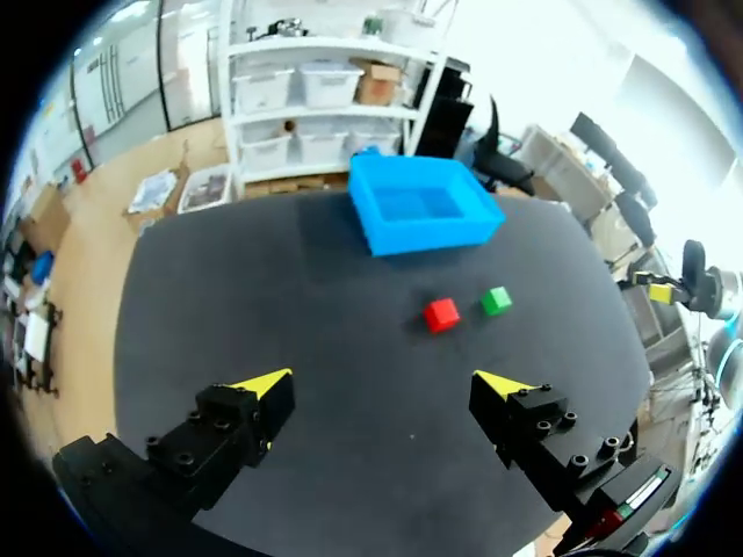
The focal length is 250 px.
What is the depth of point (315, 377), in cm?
24.7
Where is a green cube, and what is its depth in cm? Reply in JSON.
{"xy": [496, 302], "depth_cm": 32.3}
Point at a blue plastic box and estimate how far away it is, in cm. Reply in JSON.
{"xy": [419, 203], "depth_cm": 43.9}
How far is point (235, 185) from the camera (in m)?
1.25
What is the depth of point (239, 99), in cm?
84.5
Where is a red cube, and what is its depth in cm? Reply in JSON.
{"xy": [442, 316], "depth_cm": 29.2}
